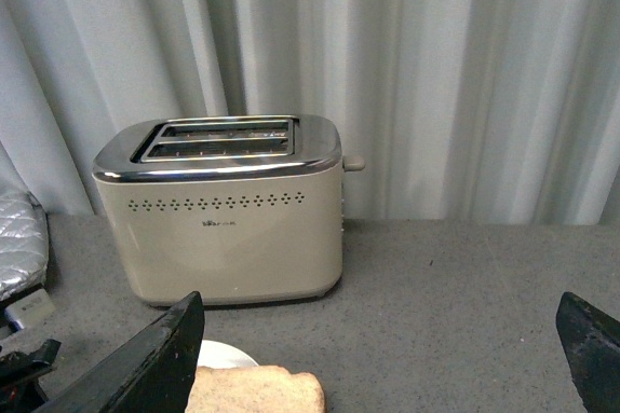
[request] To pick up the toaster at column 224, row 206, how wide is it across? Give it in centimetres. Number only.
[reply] 23.9
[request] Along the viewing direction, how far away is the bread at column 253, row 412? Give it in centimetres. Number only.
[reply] 35.6
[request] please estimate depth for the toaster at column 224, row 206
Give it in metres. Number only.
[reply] 0.421
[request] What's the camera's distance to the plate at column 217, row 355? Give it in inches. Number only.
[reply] 16.9
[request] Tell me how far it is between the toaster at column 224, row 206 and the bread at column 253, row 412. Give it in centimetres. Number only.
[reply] 18.8
